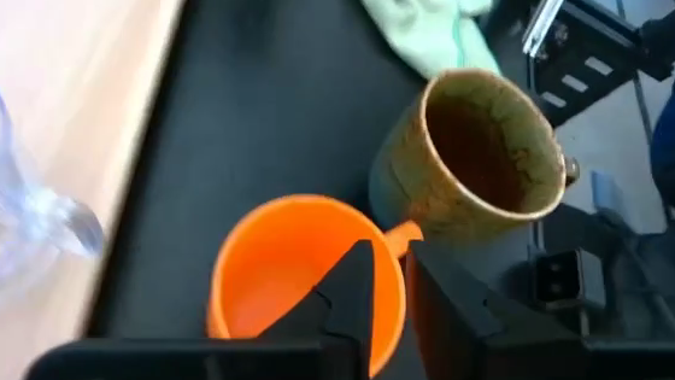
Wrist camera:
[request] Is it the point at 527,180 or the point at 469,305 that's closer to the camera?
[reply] Of the point at 527,180 and the point at 469,305, nearest the camera position is the point at 469,305.
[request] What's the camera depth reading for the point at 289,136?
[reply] The estimated depth of the point at 289,136 from the camera is 305 millimeters.
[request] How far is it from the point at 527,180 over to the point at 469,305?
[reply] The Euclidean distance from the point at 527,180 to the point at 469,305 measures 208 millimeters.
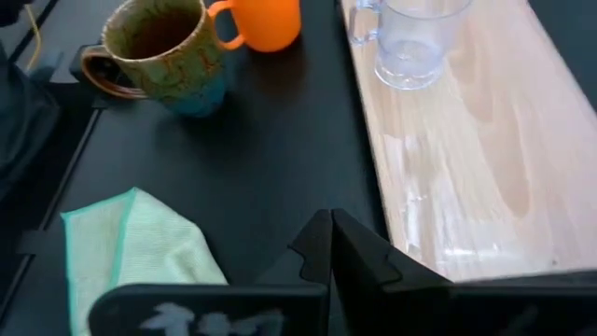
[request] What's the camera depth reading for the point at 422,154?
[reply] The estimated depth of the point at 422,154 from the camera is 271 millimeters.
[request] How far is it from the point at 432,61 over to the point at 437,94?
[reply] The Euclidean distance from the point at 432,61 to the point at 437,94 measures 33 millimeters.
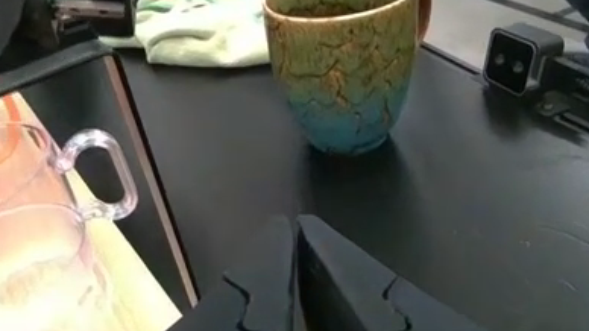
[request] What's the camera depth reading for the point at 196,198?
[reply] The estimated depth of the point at 196,198 from the camera is 345 millimeters.
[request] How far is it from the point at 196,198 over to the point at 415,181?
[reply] The Euclidean distance from the point at 196,198 to the point at 415,181 measures 150 millimeters.
